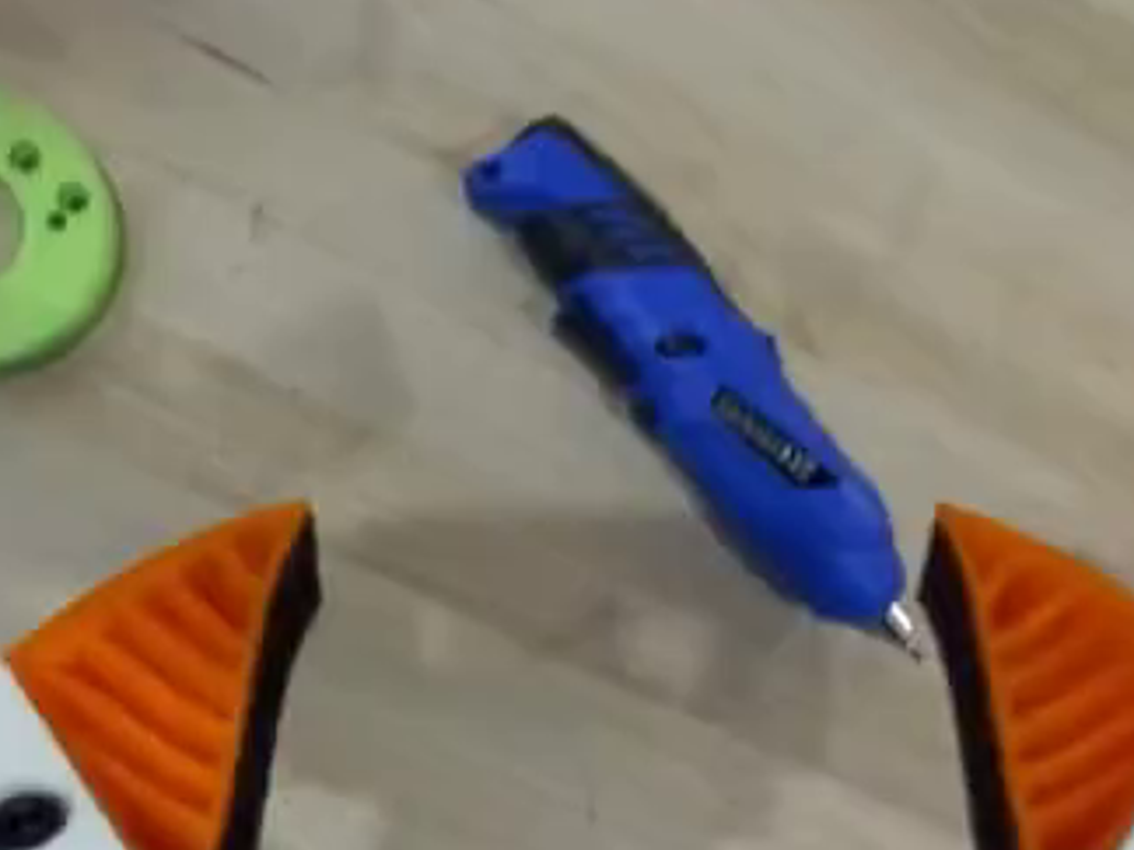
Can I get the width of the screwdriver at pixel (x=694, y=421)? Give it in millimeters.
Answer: 53 mm
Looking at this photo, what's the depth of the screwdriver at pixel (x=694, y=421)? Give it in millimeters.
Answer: 418 mm
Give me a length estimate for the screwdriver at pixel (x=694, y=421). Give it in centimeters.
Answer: 22.8 cm
